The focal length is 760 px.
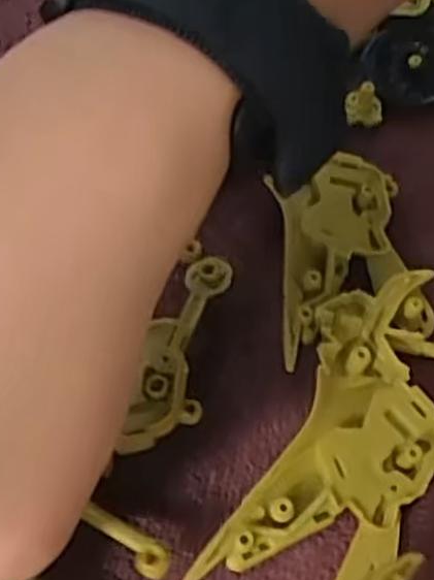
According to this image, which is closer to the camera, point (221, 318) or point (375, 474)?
point (375, 474)

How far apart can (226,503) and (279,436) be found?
23mm

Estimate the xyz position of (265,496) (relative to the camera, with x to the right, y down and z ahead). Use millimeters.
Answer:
(13, 53, 200)

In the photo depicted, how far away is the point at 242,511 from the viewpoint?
0.650ft

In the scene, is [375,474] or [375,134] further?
[375,134]

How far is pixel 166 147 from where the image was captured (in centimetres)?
13.2

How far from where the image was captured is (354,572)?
0.196 m

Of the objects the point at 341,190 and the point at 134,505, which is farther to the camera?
the point at 341,190

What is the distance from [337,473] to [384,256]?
0.072 meters

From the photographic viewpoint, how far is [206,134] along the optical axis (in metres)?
0.134

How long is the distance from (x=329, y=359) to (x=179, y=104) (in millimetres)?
107

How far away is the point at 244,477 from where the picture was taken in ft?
0.699

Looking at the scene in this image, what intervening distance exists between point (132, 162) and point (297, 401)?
0.113 metres

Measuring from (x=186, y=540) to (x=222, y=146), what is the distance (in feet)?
0.374

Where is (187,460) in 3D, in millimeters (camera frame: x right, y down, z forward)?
(-8, 47, 214)

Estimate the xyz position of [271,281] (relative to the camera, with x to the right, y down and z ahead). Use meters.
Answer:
(0.017, -0.003, 0.239)

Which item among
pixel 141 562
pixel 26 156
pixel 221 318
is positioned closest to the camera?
pixel 26 156

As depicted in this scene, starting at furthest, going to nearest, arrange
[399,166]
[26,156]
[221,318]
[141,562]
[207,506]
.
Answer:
[399,166]
[221,318]
[207,506]
[141,562]
[26,156]

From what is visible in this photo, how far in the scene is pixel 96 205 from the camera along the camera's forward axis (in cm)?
12.9

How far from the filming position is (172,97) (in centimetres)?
13.2

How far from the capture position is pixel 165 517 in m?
0.207

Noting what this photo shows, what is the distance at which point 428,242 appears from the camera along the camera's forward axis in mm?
246

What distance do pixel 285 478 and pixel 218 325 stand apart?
5.5 cm
